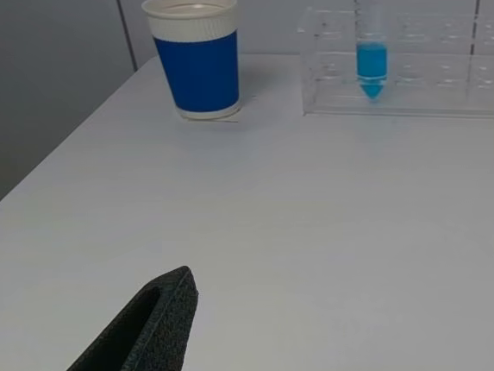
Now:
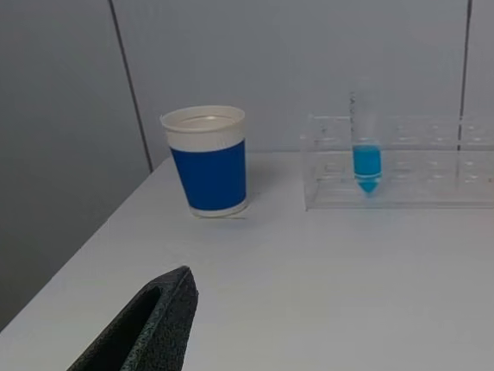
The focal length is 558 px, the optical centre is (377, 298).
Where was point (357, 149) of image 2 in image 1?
[361, 47]
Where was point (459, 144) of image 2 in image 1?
[473, 44]
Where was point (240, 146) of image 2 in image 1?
[231, 37]
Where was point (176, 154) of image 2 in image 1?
[160, 45]
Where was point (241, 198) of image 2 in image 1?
[234, 99]
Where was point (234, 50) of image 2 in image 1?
out of view
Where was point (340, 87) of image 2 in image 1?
out of view
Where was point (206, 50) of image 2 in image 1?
out of view
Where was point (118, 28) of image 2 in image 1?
out of view
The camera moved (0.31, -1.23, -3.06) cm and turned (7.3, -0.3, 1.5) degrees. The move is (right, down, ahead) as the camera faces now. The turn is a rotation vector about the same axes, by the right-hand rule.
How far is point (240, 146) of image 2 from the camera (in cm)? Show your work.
In image 1: (231, 37)
Lens distortion: small
With the camera's turn undone = (231, 37) rotated by (-7.3, 0.3, -1.5) degrees = (236, 123)
Parallax in y = 123 − 146 = -23 px
Pixels from centre = 123 − 298 = -175 px
Depth = (focal length × move down − pixels from centre × move ahead) ÷ parallax = (558 × (-1.23) − (-175) × (-3.06)) ÷ (-23) = (-686.34 − 535.5) ÷ (-23) = -1221.84 ÷ (-23) = 53.1 cm
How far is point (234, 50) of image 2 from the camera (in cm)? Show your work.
In image 1: out of view, so can't triangulate
Depth ≈ 65.6 cm
